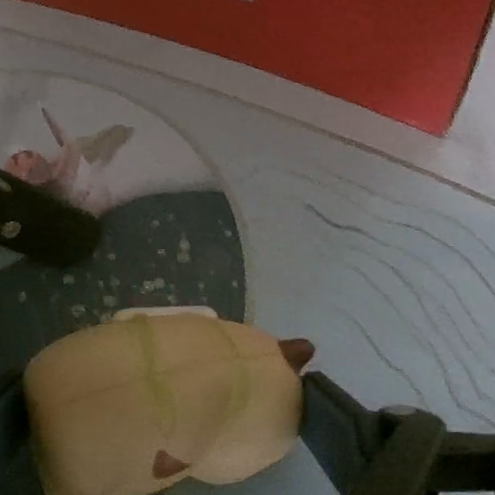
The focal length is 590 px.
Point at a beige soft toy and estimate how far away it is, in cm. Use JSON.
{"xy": [142, 402], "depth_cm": 11.8}
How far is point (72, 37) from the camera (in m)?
0.304
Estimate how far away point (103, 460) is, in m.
0.115
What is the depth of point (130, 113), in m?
0.263
